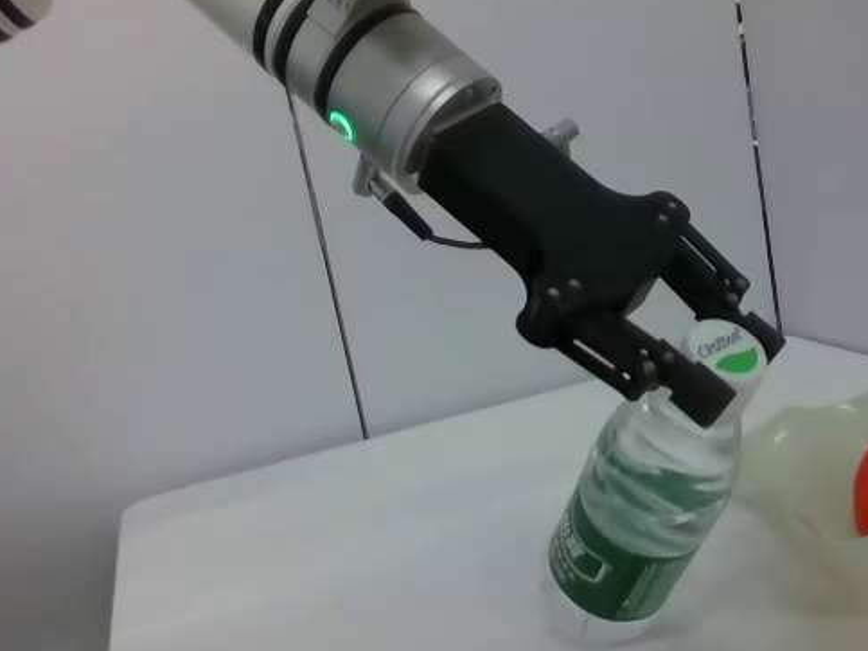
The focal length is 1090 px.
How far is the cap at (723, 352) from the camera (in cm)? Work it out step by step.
True size ~ 3.4 cm
Edges: (705, 321), (752, 398)
Size in the image = sqrt((752 - 705)**2 + (398 - 321)**2) = 90 px
Distance = focal length * true size / size in the image = 1090 * 3.4 / 90 = 41.2 cm
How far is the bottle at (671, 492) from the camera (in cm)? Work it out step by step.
True size ~ 5.7 cm
Edges: (591, 452), (718, 515)
Size in the image = sqrt((718 - 591)**2 + (515 - 452)**2) = 142 px
Distance = focal length * true size / size in the image = 1090 * 5.7 / 142 = 43.8 cm
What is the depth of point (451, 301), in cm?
94.0
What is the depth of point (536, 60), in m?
0.925
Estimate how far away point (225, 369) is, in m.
0.884
